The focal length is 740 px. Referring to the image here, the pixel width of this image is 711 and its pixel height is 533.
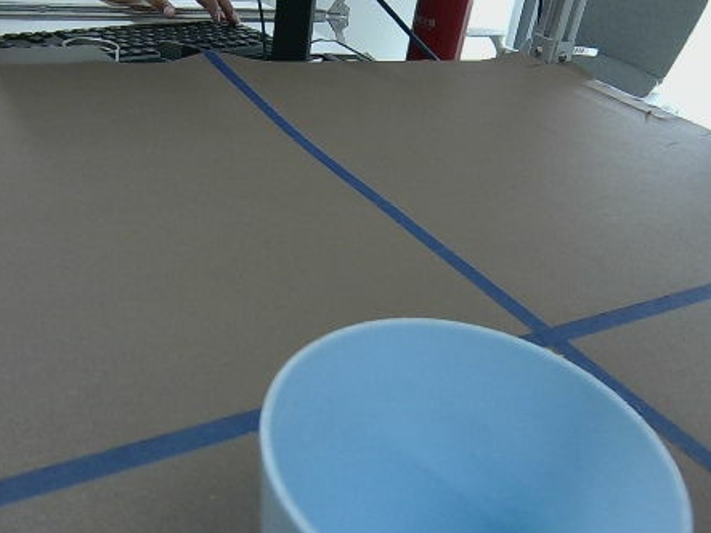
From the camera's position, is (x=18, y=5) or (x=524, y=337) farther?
(x=18, y=5)

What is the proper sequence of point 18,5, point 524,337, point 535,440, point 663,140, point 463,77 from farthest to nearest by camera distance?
1. point 18,5
2. point 463,77
3. point 663,140
4. point 524,337
5. point 535,440

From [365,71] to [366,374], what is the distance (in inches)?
21.18

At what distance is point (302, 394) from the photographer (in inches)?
5.95

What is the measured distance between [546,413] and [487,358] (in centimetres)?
1.7

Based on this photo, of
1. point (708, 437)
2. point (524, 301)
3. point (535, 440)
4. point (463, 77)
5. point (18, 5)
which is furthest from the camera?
point (18, 5)

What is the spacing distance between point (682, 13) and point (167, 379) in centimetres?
192.7

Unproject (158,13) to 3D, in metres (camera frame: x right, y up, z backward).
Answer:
(-0.288, 0.368, -1.073)

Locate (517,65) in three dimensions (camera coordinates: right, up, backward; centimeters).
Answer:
(16.8, 20.9, -77.4)

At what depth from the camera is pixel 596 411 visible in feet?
0.506

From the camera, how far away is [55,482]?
0.710 ft

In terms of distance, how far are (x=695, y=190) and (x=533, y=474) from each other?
426 millimetres

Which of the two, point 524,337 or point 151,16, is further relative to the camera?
point 151,16

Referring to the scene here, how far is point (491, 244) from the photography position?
40.3cm

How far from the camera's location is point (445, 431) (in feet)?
0.575

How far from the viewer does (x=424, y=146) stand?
519 millimetres

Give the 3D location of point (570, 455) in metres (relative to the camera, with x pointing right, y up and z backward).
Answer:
(0.046, -0.040, -0.159)

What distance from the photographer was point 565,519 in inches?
6.31

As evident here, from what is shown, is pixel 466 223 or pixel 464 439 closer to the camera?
pixel 464 439

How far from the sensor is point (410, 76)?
26.48 inches

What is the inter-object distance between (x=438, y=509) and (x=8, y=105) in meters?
0.406

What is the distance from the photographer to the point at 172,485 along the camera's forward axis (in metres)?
0.223

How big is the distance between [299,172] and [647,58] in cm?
172.7
